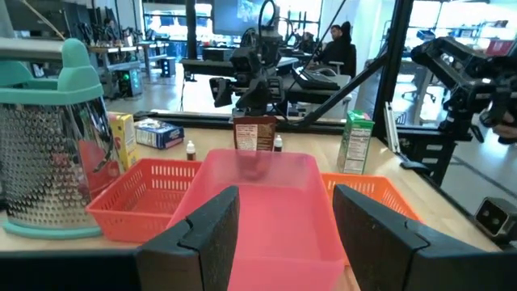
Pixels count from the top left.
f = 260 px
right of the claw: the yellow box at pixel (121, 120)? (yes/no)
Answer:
No.
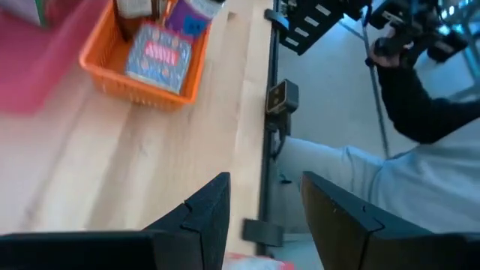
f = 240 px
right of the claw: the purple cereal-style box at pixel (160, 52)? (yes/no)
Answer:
No.
